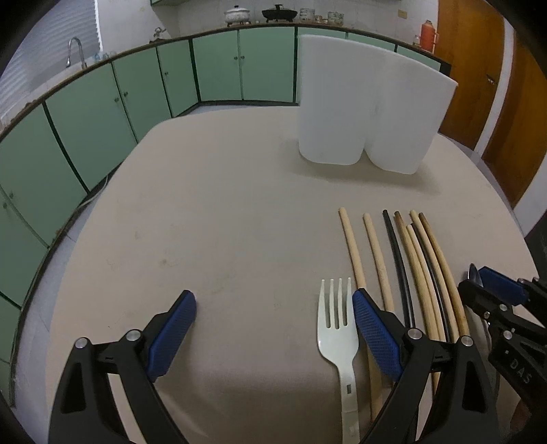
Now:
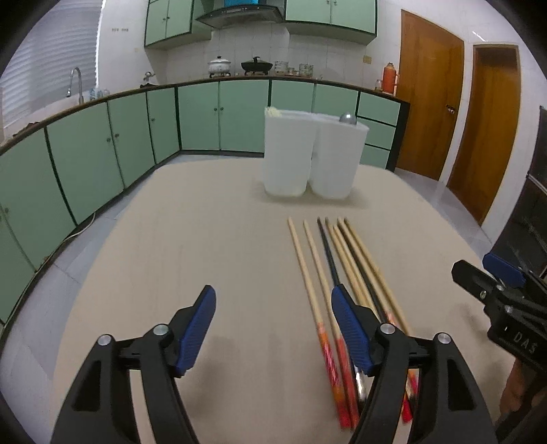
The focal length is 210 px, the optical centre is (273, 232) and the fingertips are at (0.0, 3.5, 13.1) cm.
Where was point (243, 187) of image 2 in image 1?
[270, 147]
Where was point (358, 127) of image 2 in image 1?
[441, 76]
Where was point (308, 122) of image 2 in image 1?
[373, 53]
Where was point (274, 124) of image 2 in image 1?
[322, 51]
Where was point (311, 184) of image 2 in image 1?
[368, 151]
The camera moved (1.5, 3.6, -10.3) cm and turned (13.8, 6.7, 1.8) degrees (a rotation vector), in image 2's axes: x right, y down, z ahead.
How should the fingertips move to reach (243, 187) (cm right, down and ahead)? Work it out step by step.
In image 1: (270, 147)
Lens distortion: too large to triangulate
Estimated depth ≈ 33.3 cm
Right of the camera ≈ -4.9 cm
Down from the camera ≈ -7.3 cm
From the fingertips = (right, down, depth) - fingertips = (-4.9, -7.3, 33.3) - (0.0, 3.5, 13.1) = (-4.9, -10.8, 20.2) cm
Between the fingers? no
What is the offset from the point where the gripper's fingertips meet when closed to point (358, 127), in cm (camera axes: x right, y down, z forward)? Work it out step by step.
In image 1: (441, 76)
Lens distortion: too large to triangulate
Estimated depth ≈ 24.5 cm
Right of the camera ≈ 11.6 cm
Down from the camera ≈ -14.4 cm
From the fingertips = (right, down, depth) - fingertips = (11.6, -14.4, 24.5) - (0.0, 3.5, 13.1) = (11.6, -17.9, 11.4) cm
Between the fingers? no
